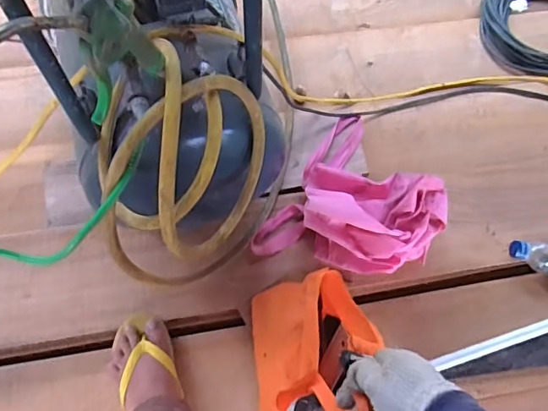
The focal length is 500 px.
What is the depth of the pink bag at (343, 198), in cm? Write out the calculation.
Opposite edges: (360, 118), (260, 257)
True span ≈ 30.2 cm
Span in the image = √((360 − 260)² + (257 − 118)²) = 171 px
Distance from the camera = focal length × true span ÷ span in the image = 500 × 30.2 ÷ 171 = 88.3 cm
